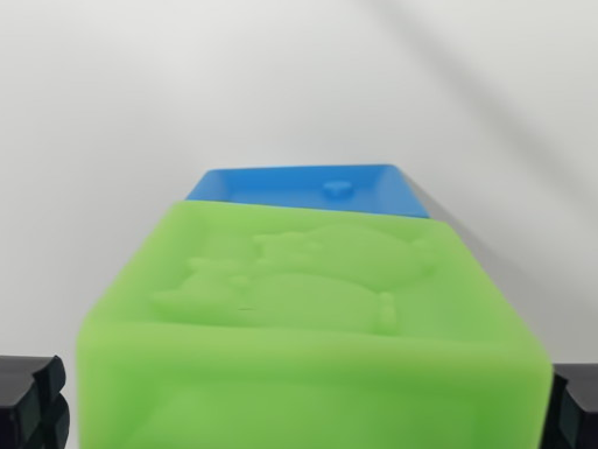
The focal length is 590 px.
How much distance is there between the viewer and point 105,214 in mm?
169

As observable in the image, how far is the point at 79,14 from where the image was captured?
154 mm

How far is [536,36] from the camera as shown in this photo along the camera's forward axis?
15.5 centimetres

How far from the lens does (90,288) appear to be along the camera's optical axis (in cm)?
17.5

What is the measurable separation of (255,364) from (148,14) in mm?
117

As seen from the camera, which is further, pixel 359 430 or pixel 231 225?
pixel 231 225

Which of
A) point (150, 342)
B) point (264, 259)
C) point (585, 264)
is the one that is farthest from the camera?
point (585, 264)

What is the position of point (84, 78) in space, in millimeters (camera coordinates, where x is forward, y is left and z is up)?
(159, 57, 39)

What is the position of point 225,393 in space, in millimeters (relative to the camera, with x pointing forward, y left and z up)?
(67, 8, -19)

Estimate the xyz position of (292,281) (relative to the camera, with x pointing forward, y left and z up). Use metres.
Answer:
(0.083, 0.001, -0.008)

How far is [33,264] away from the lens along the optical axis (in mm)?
173

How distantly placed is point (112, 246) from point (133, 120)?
0.037 m

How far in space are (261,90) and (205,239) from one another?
75 mm

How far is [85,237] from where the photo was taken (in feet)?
0.560

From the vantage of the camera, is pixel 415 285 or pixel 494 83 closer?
pixel 415 285

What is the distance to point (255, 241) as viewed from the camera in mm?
96

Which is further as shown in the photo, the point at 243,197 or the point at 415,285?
the point at 243,197

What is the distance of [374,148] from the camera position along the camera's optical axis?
16.3cm

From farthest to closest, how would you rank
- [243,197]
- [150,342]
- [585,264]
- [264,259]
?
[585,264] → [243,197] → [264,259] → [150,342]

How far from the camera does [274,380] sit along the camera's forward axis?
67 mm

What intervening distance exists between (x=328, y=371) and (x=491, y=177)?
115 mm

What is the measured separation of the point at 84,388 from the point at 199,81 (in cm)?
10.8

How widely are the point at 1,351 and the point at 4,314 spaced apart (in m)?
0.012
